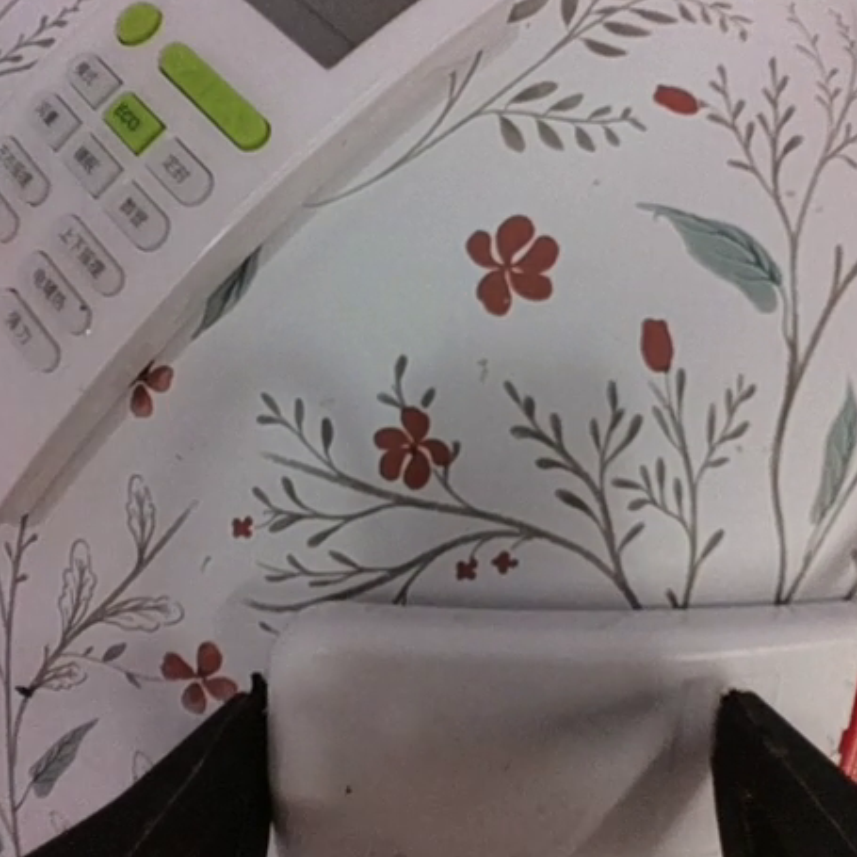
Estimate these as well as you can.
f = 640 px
In the left-right direction, the white remote at 223,83 is displaced from the claw by 4.3 centimeters left.
To face the white remote at 223,83 head-on, the arm should shift in its camera frame up.
The approach-axis offset between the TCP and the white remote at 223,83 is 3.8 centimeters.
